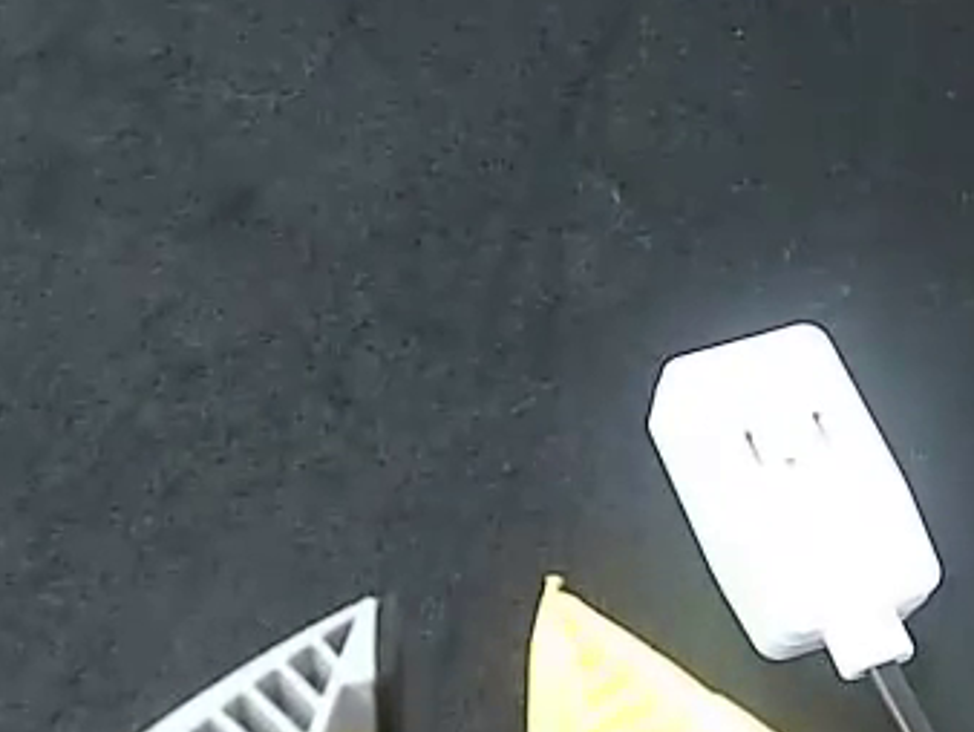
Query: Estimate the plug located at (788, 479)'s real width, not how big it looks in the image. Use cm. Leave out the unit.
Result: 3.3
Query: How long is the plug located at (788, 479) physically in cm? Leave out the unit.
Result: 5.5
